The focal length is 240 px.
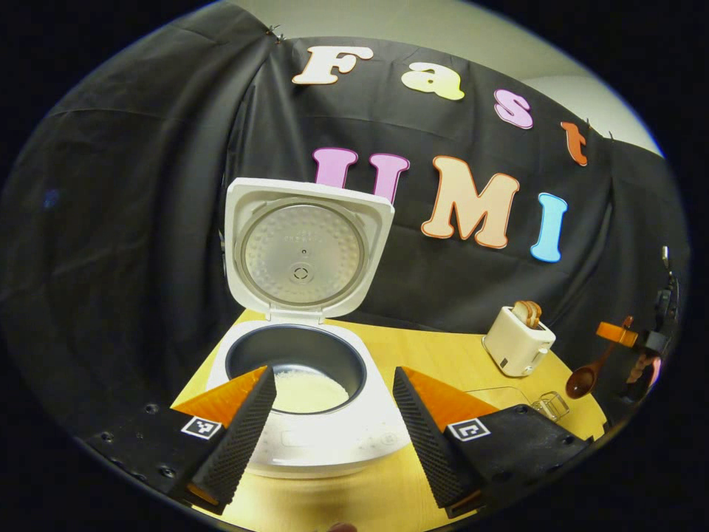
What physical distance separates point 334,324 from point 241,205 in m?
0.498

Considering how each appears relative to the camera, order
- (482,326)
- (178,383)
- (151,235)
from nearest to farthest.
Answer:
1. (151,235)
2. (178,383)
3. (482,326)

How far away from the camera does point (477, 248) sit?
711 millimetres

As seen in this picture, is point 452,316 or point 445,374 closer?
point 445,374

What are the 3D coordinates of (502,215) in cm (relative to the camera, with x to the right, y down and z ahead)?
(49.7, -19.3, 65.9)

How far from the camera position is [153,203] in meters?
0.406

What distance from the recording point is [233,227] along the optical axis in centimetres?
27.6

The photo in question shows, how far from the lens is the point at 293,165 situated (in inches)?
26.58

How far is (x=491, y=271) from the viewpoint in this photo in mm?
731

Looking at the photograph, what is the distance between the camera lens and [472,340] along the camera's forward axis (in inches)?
27.07

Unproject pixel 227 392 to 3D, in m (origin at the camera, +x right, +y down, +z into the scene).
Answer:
(-0.066, 0.077, 0.095)

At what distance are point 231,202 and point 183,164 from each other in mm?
430

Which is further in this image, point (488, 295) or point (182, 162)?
point (488, 295)

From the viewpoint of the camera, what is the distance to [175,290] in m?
0.548

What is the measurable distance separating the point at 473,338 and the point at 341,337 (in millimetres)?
562

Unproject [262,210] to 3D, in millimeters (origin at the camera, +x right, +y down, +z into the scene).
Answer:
(-117, -82, 279)

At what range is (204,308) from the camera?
662 mm

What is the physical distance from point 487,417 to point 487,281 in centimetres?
79.9

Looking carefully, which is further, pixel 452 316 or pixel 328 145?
pixel 452 316

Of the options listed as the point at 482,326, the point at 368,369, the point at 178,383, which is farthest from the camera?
the point at 482,326

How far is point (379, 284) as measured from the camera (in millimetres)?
779

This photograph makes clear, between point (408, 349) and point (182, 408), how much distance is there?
607 mm

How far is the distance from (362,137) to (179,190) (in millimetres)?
570
